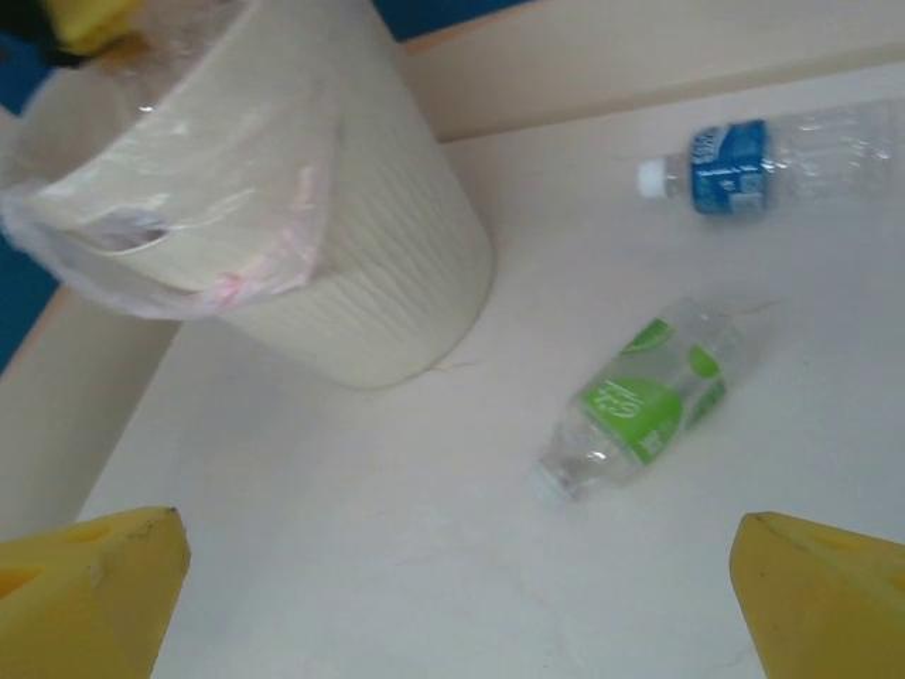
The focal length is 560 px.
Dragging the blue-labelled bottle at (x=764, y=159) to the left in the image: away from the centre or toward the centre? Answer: toward the centre
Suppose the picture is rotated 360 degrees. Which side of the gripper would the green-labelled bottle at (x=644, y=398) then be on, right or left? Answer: right
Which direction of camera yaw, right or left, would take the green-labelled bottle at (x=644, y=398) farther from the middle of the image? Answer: left
